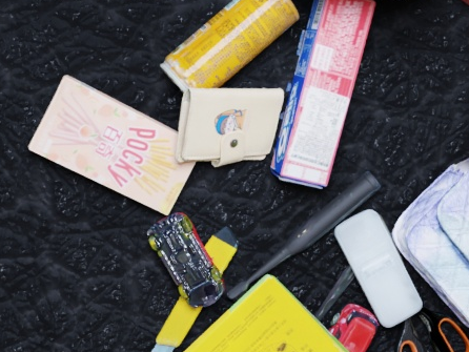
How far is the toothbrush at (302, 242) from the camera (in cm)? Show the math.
Edge pixels: (231, 299), (376, 177)
Actual span across the line of sight ≈ 21.3 cm
Apparent span = sqrt((376 - 231)^2 + (299 - 177)^2) = 189 px
Focal length ≈ 960 px
Depth = focal length * actual span / apparent span = 960 * 21.3 / 189 = 108.2 cm
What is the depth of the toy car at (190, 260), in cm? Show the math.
Edge pixels: (160, 219), (214, 303)
Actual span across the line of sight ≈ 10.9 cm
Apparent span = sqrt((214 - 160)^2 + (303 - 219)^2) = 100 px
Depth = focal length * actual span / apparent span = 960 * 10.9 / 100 = 104.6 cm
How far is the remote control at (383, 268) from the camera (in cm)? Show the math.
Edge pixels: (352, 215), (405, 320)
Actual span across the line of sight ≈ 13.5 cm
Apparent span = sqrt((405 - 352)^2 + (320 - 215)^2) = 118 px
Depth = focal length * actual span / apparent span = 960 * 13.5 / 118 = 109.8 cm
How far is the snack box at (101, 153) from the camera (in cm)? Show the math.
Edge pixels: (46, 111), (186, 182)
Actual span across the line of sight ≈ 16.4 cm
Apparent span = sqrt((186 - 46)^2 + (182 - 111)^2) = 157 px
Depth = focal length * actual span / apparent span = 960 * 16.4 / 157 = 100.3 cm
